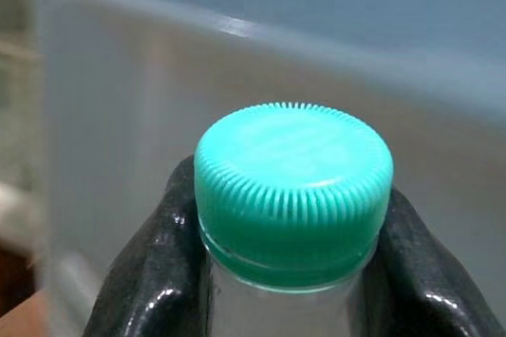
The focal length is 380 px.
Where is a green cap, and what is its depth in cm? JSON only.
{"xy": [293, 177], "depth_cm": 5.9}
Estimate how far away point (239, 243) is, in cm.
6.0
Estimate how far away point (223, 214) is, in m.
0.060
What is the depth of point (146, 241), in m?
0.064
